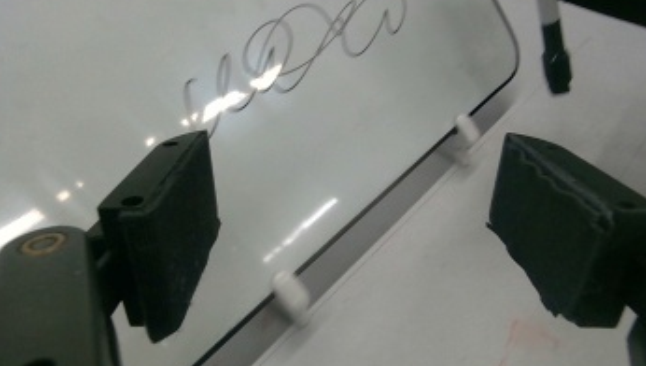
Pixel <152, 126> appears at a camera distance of 18.9 cm.
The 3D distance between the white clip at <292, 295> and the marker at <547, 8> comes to 20.1 cm.
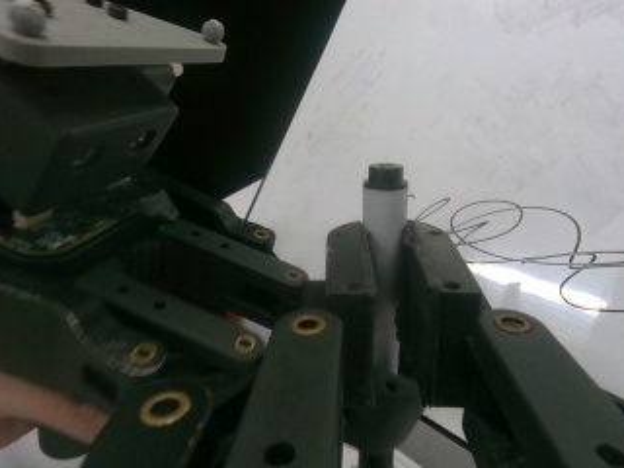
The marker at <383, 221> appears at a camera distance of 11.9 cm.
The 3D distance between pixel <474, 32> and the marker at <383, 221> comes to 20.9 cm.
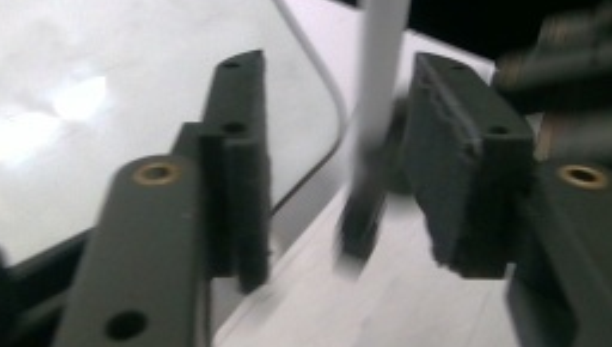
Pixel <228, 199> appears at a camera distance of 8.5 cm.
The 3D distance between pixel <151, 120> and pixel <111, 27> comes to 4.3 cm.
